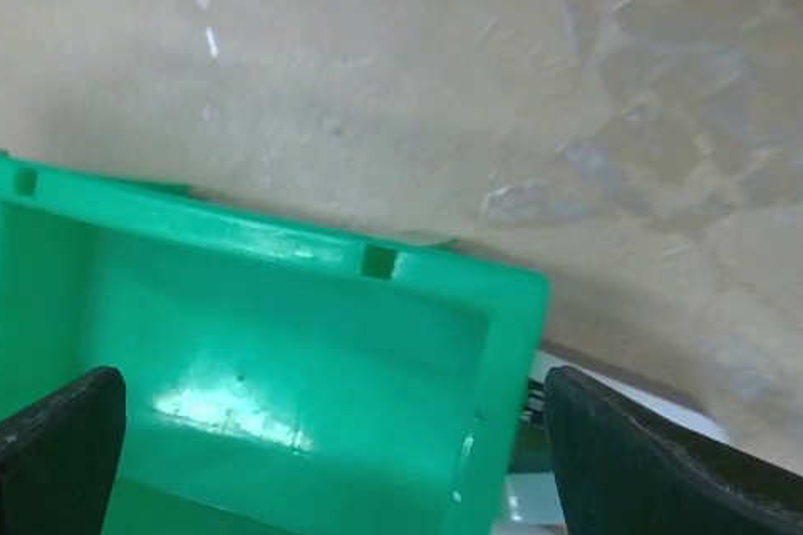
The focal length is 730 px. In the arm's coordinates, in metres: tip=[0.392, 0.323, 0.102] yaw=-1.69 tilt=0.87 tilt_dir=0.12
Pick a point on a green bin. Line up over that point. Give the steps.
Green bin: pixel (319, 349)
Where the gripper would land: (406, 341)
Error right in the picture ≈ -0.030 m
Error up in the picture ≈ -0.004 m
Picture right, in the arm's axes = (cos(yaw), sin(yaw)) = (cos(-1.69), sin(-1.69)) = (-0.119, -0.993)
Picture up, in the arm's axes = (-sin(yaw), cos(yaw)) = (0.993, -0.119)
Move = error right × picture right + error up × picture up = -0.030 × (-0.119, -0.993) + (-0.004) × (0.993, -0.119) = (0.000, 0.030) m
Goal = tip + move = (0.392, 0.323) + (0.000, 0.030) = (0.392, 0.353) m
Length of the move = √(0.000² + 0.030²) = 0.030 m
Lined up already (within 0.02 m)? 0.030 ≥ 0.02, so no
